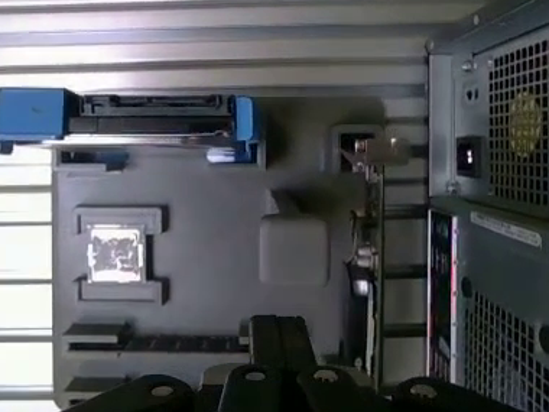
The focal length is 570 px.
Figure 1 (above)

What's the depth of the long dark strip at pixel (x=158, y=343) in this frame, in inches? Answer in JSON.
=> {"value_in": 14.4}
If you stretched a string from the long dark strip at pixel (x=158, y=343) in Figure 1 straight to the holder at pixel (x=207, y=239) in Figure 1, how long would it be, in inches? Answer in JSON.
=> {"value_in": 2.8}
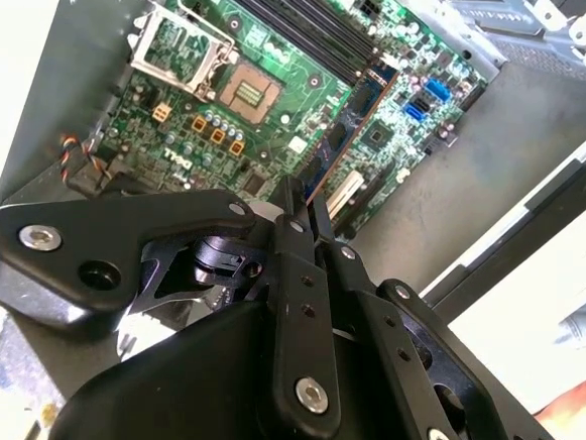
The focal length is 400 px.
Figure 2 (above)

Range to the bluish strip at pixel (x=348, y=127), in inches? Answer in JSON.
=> {"value_in": 5.8}
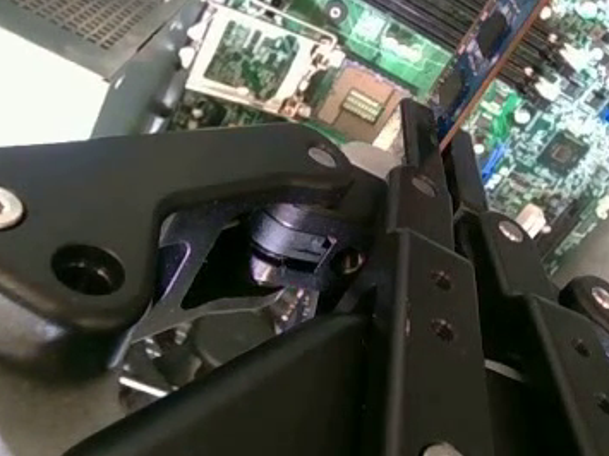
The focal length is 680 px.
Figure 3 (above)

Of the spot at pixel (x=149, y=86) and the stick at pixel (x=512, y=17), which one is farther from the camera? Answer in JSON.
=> {"value": "spot at pixel (x=149, y=86)"}
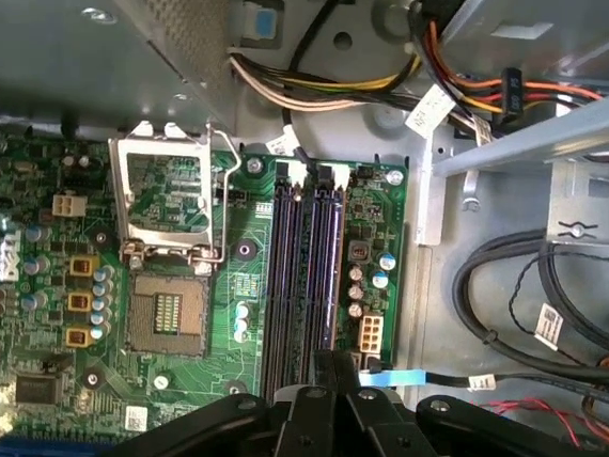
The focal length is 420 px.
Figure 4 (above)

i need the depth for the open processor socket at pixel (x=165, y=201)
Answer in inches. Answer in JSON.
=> {"value_in": 8.6}
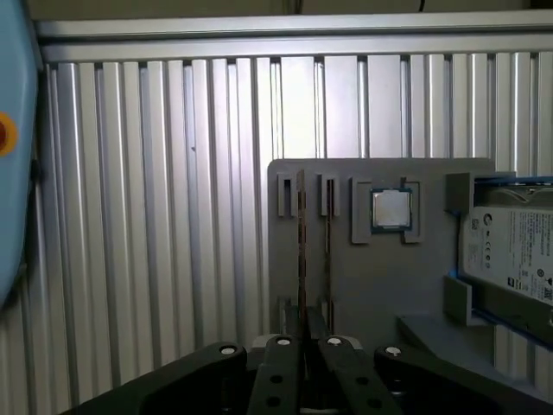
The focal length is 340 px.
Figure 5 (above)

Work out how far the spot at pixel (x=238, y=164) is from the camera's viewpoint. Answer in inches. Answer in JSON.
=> {"value_in": 12.1}
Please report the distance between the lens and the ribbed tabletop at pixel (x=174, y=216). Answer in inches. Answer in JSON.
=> {"value_in": 12.2}
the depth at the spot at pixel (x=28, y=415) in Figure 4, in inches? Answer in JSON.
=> {"value_in": 8.7}
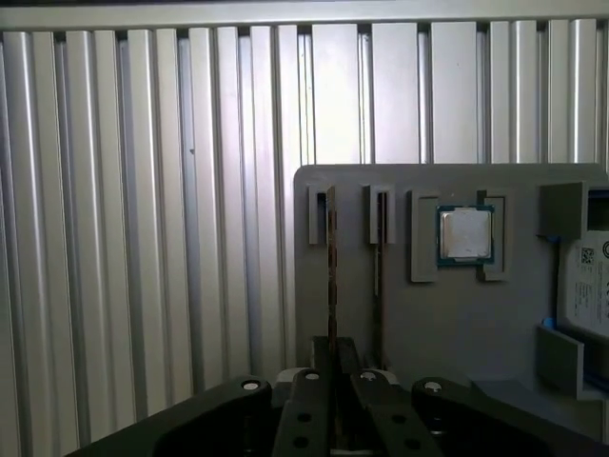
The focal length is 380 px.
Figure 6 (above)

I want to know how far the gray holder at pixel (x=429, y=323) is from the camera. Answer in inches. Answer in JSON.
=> {"value_in": 9.7}
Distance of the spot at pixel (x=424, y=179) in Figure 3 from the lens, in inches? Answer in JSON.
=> {"value_in": 5.1}
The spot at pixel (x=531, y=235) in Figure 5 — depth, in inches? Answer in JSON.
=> {"value_in": 8.7}
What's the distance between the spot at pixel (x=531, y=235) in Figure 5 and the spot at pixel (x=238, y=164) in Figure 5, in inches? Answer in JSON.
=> {"value_in": 8.9}
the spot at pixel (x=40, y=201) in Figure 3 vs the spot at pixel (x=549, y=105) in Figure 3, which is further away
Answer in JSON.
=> {"value": "spot at pixel (x=549, y=105) in Figure 3"}
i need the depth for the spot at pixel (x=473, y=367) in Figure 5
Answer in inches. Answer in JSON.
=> {"value_in": 8.9}
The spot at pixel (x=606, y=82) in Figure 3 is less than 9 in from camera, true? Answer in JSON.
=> {"value": false}
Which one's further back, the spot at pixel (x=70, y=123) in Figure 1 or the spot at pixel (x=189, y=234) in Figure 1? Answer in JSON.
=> {"value": "spot at pixel (x=189, y=234) in Figure 1"}
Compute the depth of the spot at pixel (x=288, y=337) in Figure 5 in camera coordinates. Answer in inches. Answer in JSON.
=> {"value_in": 4.8}
